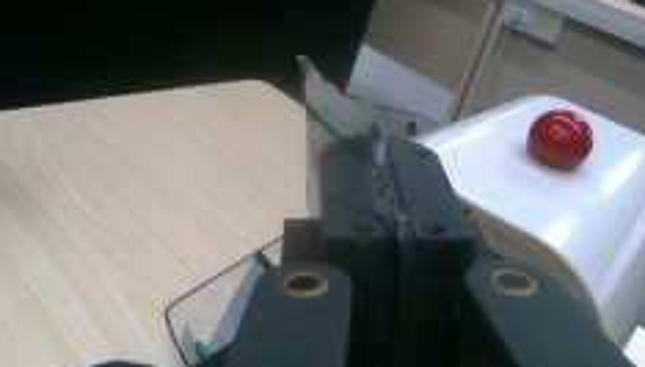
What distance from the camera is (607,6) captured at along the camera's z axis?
4.692ft

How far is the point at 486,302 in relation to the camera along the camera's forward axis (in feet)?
0.230

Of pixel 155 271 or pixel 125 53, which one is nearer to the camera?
pixel 155 271

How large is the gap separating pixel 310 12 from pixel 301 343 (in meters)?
1.420

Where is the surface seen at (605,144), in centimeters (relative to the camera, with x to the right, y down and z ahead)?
(13.2, -1.8, 28.1)

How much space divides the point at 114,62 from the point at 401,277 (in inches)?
46.68

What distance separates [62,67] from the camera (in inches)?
43.00

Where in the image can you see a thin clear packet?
[332, 106]

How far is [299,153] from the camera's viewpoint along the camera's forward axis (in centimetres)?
64.2

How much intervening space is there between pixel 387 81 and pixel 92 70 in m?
1.118

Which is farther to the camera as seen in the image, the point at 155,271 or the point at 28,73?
the point at 28,73

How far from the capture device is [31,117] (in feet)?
1.882

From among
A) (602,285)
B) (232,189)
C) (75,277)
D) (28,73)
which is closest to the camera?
(602,285)

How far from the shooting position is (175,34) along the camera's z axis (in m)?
1.218

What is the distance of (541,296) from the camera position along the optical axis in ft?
0.232

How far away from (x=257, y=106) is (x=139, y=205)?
0.250 m

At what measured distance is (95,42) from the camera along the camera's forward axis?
43.79 inches

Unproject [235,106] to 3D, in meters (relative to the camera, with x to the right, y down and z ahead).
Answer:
(-0.102, -0.091, 0.698)
